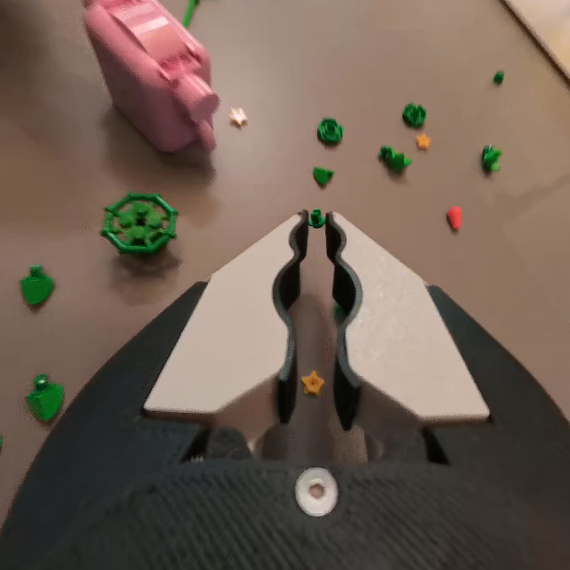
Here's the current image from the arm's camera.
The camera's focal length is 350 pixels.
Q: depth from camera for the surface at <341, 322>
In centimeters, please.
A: 17.3cm
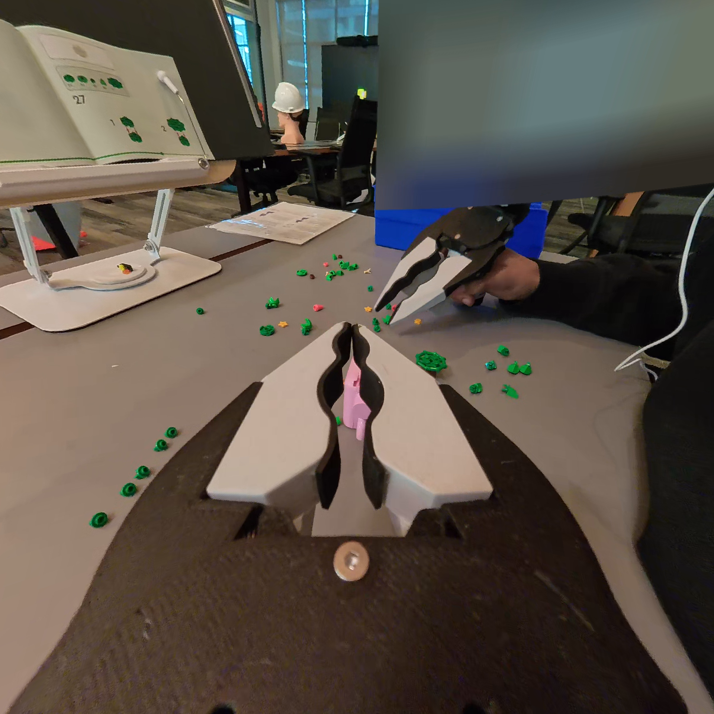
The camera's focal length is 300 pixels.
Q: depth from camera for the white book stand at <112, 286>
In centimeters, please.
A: 37.9cm
